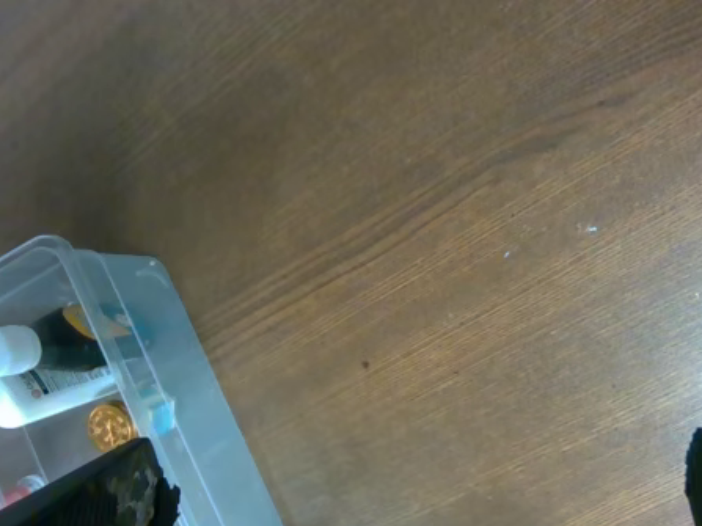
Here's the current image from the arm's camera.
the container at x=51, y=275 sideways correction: 9.6 in left
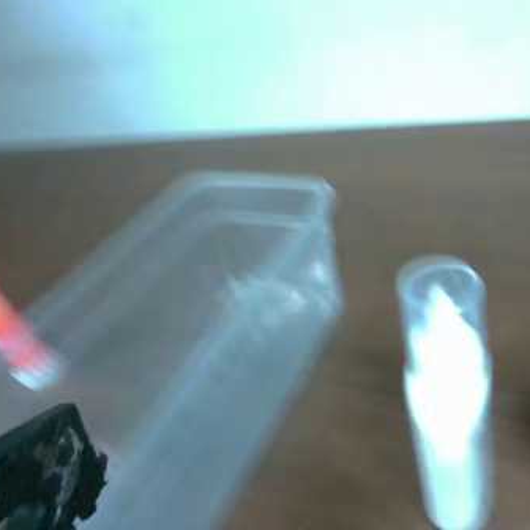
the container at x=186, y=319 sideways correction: 4.7 in left
